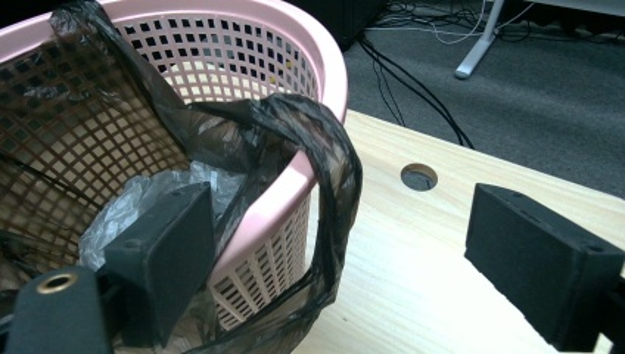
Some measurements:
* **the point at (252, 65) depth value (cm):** 27
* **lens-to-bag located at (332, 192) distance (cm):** 12
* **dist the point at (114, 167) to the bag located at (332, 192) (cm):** 27
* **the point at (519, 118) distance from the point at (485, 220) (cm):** 158
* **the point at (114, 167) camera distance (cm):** 31
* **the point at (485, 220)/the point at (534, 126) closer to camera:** point at (485, 220)
